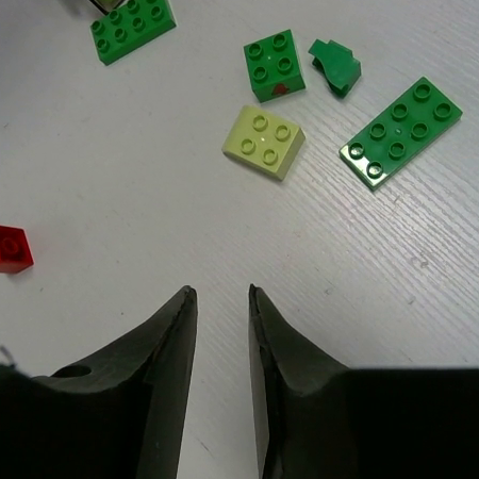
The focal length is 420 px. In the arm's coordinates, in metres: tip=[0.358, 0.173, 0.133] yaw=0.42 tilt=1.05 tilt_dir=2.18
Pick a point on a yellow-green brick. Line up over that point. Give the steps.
Yellow-green brick: pixel (264, 142)
Where the gripper would land: (287, 301)
Offset right in the image ≈ -0.010 m
Offset up in the image ≈ 0.096 m
Image right, in the arm's axes = (cos(yaw), sin(yaw)) = (cos(0.42), sin(0.42)) = (0.913, 0.408)
Image up, in the arm's axes = (-sin(yaw), cos(yaw)) = (-0.408, 0.913)
Move = offset right · image right + offset up · image up = -0.010 · (0.913, 0.408) + 0.096 · (-0.408, 0.913) = (-0.048, 0.084) m
Target = tip + move = (0.358, 0.173) + (-0.048, 0.084) = (0.310, 0.257) m
Distance to move = √((-0.048)² + 0.084²) = 0.097 m
Lined up before moving (within 0.02 m)? 0.097 ≥ 0.02, so no
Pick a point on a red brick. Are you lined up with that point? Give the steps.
Red brick: pixel (3, 247)
Where the gripper would land: (287, 301)
Offset right in the image ≈ -0.209 m
Offset up in the image ≈ 0.037 m
Image right, in the arm's axes = (cos(yaw), sin(yaw)) = (cos(0.42), sin(0.42)) = (0.913, 0.408)
Image up, in the arm's axes = (-sin(yaw), cos(yaw)) = (-0.408, 0.913)
Move = offset right · image right + offset up · image up = -0.209 · (0.913, 0.408) + 0.037 · (-0.408, 0.913) = (-0.206, -0.051) m
Target = tip + move = (0.358, 0.173) + (-0.206, -0.051) = (0.152, 0.122) m
Distance to move = √((-0.206)² + (-0.051)²) = 0.212 m
Lined up (within 0.02 m)? 0.212 ≥ 0.02, so no
